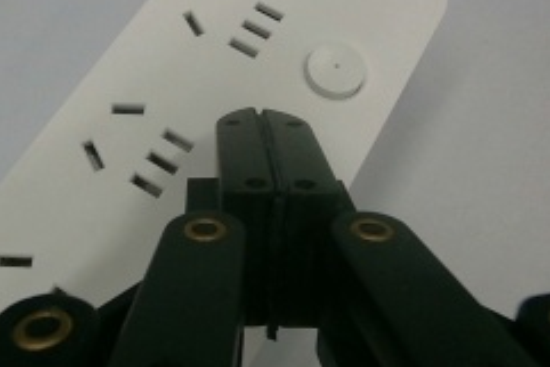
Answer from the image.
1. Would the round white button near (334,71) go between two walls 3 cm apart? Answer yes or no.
yes
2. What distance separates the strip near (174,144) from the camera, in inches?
It's roughly 4.6 in from the lens.
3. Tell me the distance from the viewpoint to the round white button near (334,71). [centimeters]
Around 12.2 cm.
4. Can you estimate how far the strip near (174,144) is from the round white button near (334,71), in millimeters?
Around 43 mm.
